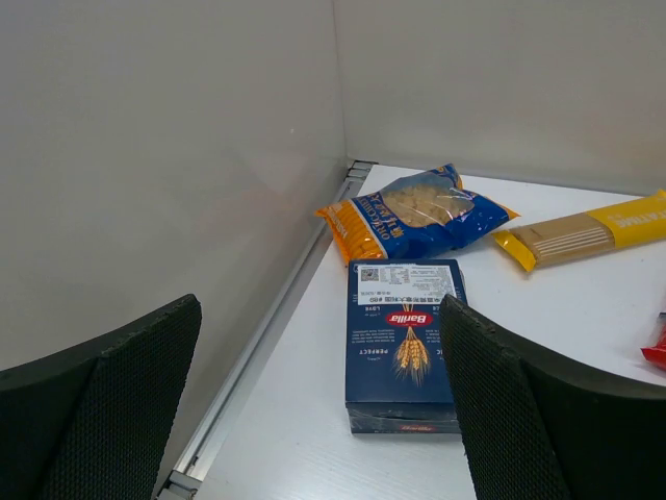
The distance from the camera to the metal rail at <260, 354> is 21.4 inches.
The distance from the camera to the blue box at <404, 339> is 17.0 inches.
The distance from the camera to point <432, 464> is 16.2 inches.
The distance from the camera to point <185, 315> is 5.4 inches.
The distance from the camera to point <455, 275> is 19.6 inches.
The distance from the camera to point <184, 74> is 15.3 inches.
